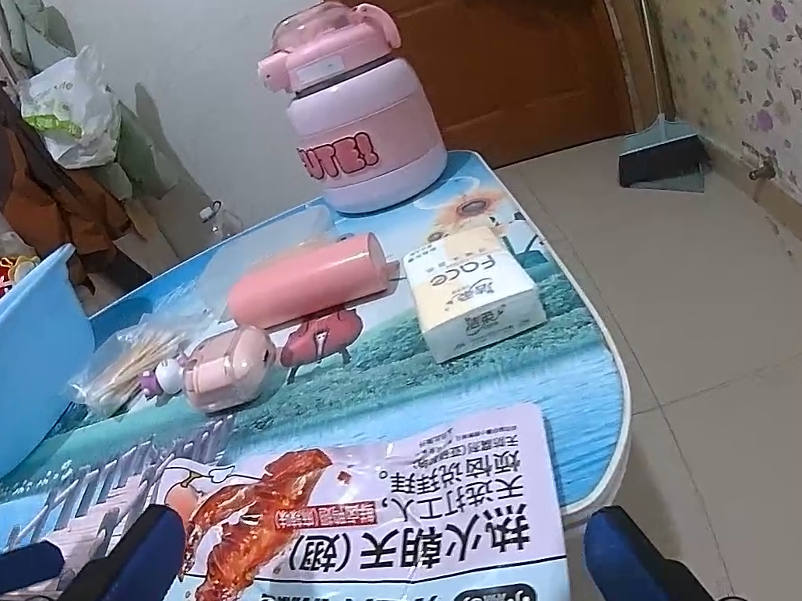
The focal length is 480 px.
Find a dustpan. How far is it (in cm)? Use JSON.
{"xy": [663, 153], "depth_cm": 111.1}
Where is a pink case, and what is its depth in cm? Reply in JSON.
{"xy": [235, 371], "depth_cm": 21.1}
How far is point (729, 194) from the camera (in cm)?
102.0
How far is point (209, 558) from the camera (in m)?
0.161
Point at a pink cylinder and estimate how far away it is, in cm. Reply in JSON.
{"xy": [305, 289], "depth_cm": 24.7}
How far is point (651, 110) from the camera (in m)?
1.269
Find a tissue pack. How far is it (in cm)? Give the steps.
Location: (473, 293)
Opposite edges: (416, 309), (522, 268)
Apparent span = sqrt((522 - 416)^2 + (309 - 268)^2) = 114 px
True span: about 4.7 cm
Distance from the camera = focal length * true span / apparent span = 480 * 4.7 / 114 = 19.8 cm
